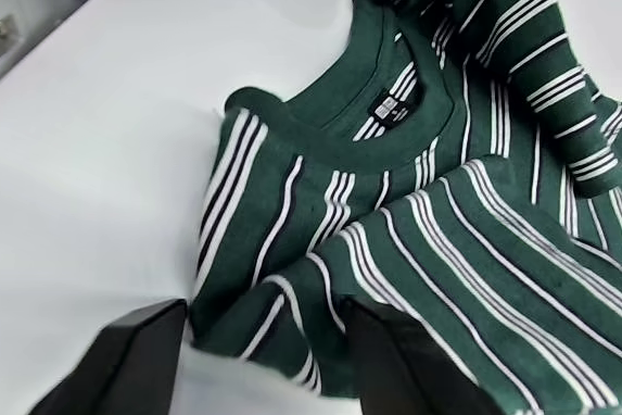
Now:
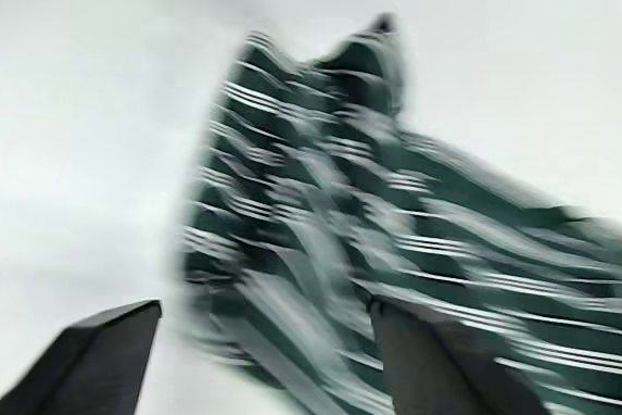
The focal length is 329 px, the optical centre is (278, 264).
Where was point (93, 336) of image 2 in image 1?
on the gripper
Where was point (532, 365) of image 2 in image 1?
out of view
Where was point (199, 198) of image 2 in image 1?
moved
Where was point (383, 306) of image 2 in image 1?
on the gripper
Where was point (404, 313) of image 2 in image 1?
on the gripper
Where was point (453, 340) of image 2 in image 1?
on the gripper
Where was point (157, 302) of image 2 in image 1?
on the gripper
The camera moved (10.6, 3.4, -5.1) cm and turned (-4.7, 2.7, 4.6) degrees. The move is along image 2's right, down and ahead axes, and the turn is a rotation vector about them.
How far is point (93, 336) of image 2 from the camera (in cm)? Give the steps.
Match in image 1: it moves with the camera, so can't triangulate
Estimated depth ~ 6.8 cm
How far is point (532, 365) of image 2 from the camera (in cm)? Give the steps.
Match in image 1: out of view, so can't triangulate
Estimated depth ~ 17.2 cm
